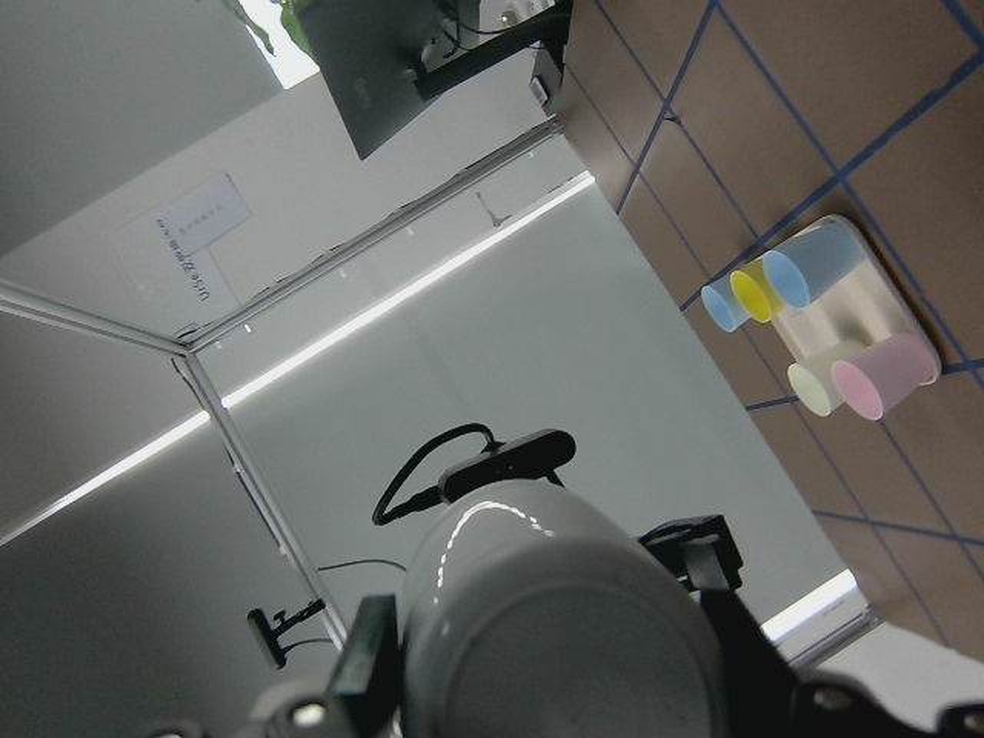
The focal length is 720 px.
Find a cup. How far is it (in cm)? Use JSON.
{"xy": [821, 254], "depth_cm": 77.2}
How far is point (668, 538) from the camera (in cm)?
35.1
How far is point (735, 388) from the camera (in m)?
1.417
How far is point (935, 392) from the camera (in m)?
0.817
